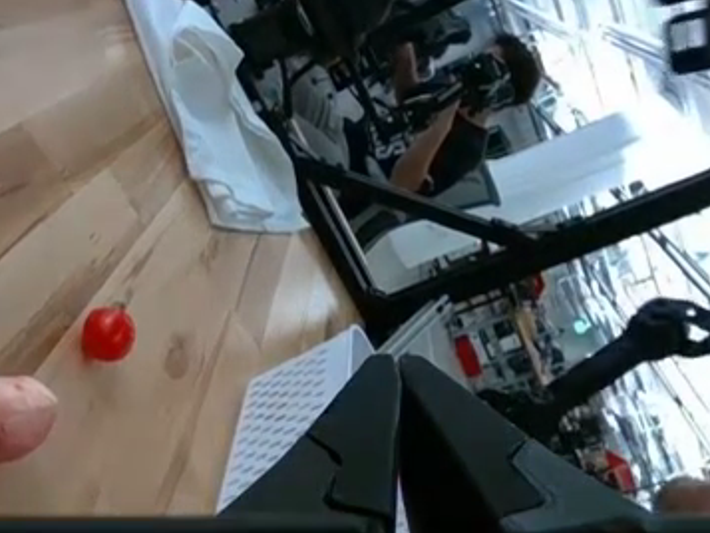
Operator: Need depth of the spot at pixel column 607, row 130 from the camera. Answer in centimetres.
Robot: Around 355.2 centimeters
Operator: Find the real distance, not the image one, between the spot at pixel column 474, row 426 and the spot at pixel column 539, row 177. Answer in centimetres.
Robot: Around 366.0 centimeters
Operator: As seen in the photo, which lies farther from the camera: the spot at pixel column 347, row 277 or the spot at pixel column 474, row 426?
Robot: The spot at pixel column 347, row 277
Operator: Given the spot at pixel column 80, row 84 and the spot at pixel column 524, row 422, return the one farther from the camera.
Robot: The spot at pixel column 524, row 422
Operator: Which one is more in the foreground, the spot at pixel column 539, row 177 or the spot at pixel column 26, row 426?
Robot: The spot at pixel column 26, row 426
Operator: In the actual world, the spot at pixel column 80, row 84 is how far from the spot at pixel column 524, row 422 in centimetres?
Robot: Around 71.9 centimeters
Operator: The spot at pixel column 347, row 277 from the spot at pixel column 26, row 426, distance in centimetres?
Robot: Around 61.9 centimeters
